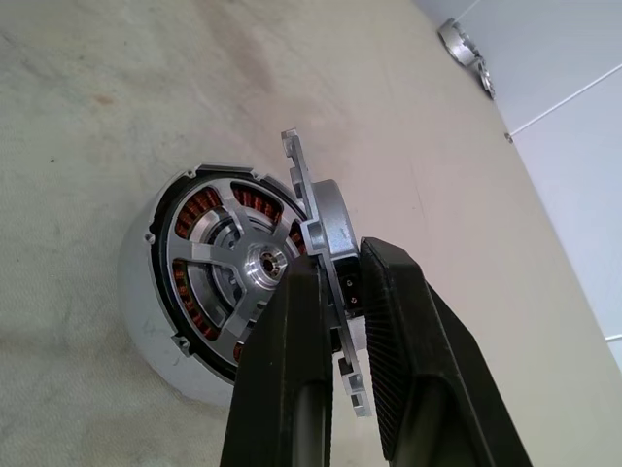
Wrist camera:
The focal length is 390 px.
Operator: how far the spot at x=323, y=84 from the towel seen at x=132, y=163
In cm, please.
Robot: Not visible.
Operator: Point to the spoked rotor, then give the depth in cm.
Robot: x=228, y=248, 14.3 centimetres
